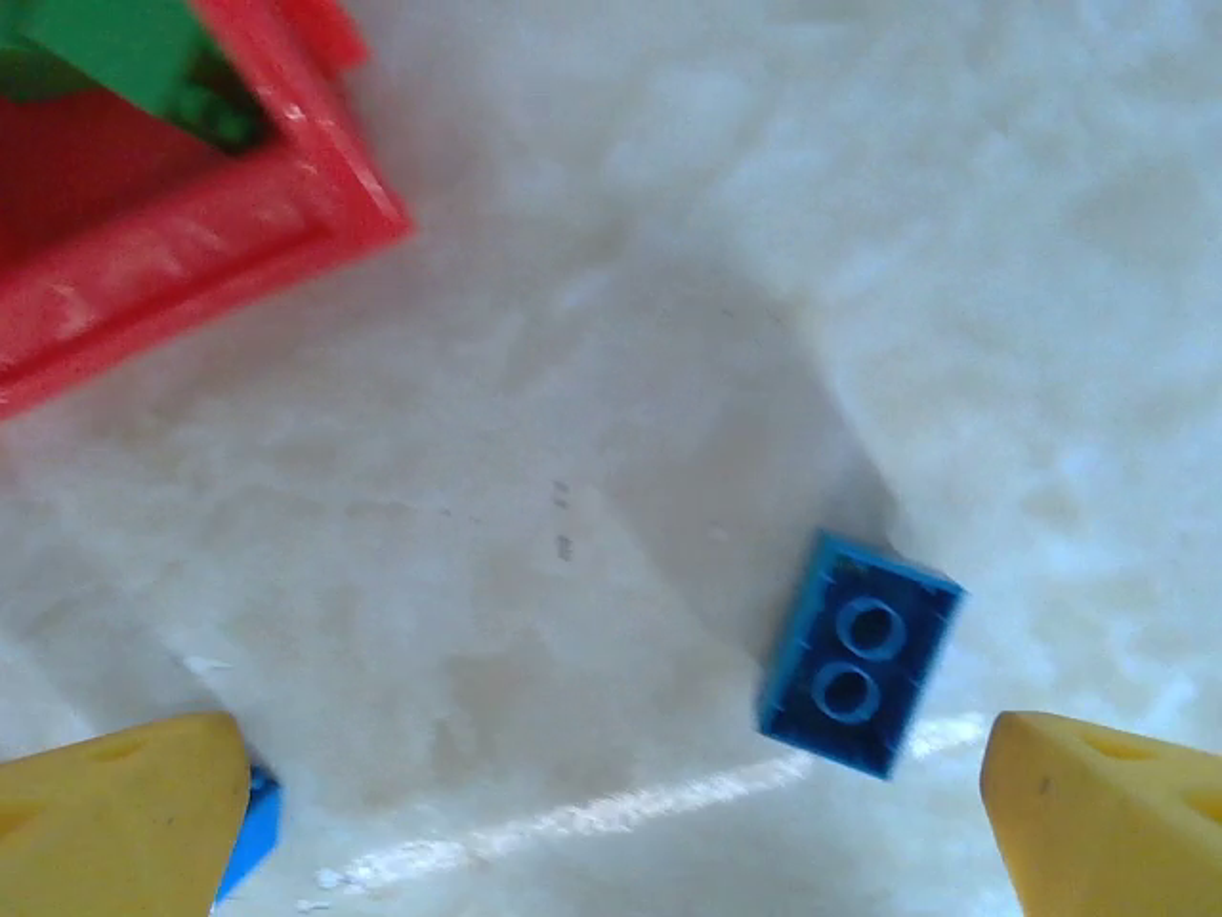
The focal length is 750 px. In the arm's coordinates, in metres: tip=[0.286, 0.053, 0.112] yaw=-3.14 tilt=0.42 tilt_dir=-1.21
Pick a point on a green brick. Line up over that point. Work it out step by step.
Green brick: at (115, 48)
Spot straight below the gripper: (674, 577)
Gap right in the picture: about -0.122 m
Gap up in the picture: about 0.124 m
Picture right, in the arm's axes = (cos(yaw), sin(yaw)) = (cos(-3.14), sin(-3.14)) = (-1.000, -0.002)
Picture up, in the arm's axes = (-sin(yaw), cos(yaw)) = (0.002, -1.000)
Move = gap right * picture right + gap up * picture up = -0.122 * (-1.000, -0.002) + 0.124 * (0.002, -1.000) = (0.122, -0.124) m
Goal = tip + move = (0.286, 0.053) + (0.122, -0.124) = (0.408, -0.071) m
Distance to move = sqrt(0.122^2 + (-0.124)^2) = 0.174 m
Lined up already (within 0.02 m)? 0.174 >= 0.02, so no
